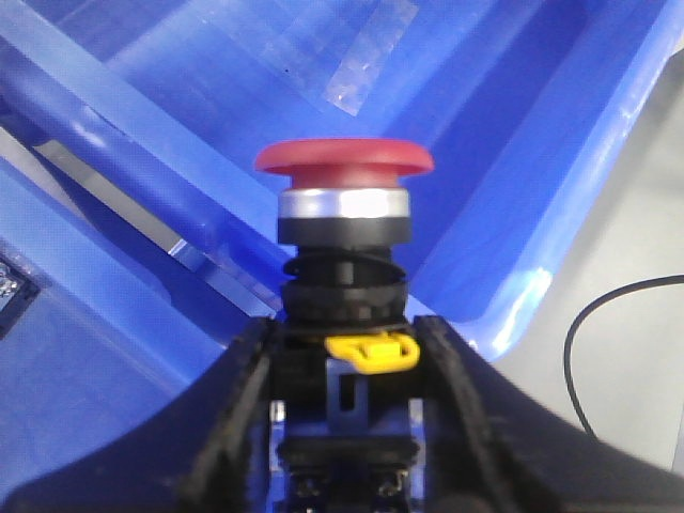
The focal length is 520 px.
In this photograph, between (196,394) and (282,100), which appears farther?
(282,100)

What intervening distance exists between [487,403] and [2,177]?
16.7 cm

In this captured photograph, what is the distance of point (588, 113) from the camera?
0.855 feet

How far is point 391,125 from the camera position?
0.42m

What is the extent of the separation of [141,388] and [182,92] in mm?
199

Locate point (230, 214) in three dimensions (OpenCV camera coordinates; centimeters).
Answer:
(-4.0, -0.7, 18.8)

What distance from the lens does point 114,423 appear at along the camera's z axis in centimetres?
29.1

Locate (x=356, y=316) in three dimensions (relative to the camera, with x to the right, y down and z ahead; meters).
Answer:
(0.003, 0.017, 0.107)

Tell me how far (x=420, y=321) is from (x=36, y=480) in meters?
0.08

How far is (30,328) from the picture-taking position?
295mm

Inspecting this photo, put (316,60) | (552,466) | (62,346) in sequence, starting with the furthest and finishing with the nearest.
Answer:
(316,60) → (62,346) → (552,466)

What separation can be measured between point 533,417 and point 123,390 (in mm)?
274

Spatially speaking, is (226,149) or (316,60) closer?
(226,149)

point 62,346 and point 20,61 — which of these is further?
point 62,346

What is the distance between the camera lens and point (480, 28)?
47.9 centimetres

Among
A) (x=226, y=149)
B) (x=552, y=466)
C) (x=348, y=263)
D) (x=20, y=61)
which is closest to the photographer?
(x=552, y=466)

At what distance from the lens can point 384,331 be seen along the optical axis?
0.358 feet

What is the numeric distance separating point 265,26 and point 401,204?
0.34 m

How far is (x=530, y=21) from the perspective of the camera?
497mm

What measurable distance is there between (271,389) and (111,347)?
0.23 metres

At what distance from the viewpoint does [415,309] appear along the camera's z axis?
177 mm

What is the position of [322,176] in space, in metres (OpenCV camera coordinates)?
(-0.004, -0.012, 0.108)

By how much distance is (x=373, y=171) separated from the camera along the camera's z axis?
0.11m
